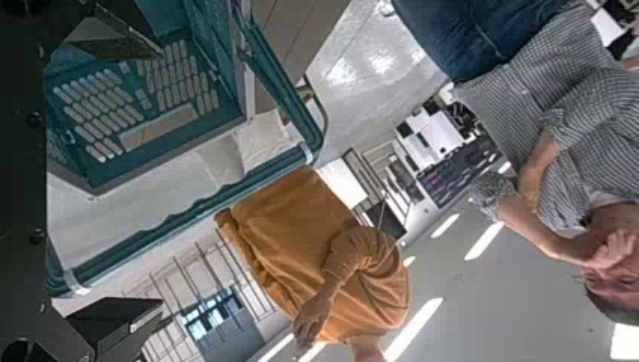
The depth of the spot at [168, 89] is 0.39 m.
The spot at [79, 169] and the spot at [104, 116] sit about 0.07 m from each other.
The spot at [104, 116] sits 0.37 m from the camera.
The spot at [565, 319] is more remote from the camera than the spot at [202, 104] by 2.13 m.
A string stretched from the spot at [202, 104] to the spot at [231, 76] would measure 0.06 m.
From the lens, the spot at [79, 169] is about 0.35 m away.
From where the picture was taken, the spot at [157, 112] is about 0.38 m away.
